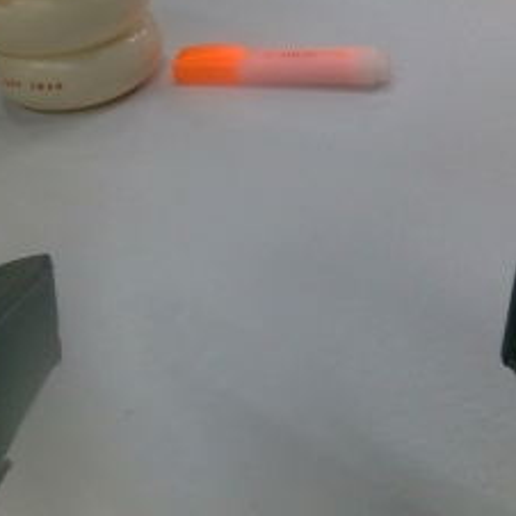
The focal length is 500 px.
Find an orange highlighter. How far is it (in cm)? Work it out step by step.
Location: (277, 65)
Edges: (172, 65), (386, 65)
Size in the image = 386 - 172 = 214 px
Actual size ≈ 11.8 cm
Depth = focal length × actual size / size in the image = 500 × 11.8 / 214 = 27.6 cm
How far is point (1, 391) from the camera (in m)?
0.07
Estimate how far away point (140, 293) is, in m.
0.18
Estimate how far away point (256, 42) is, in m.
0.32
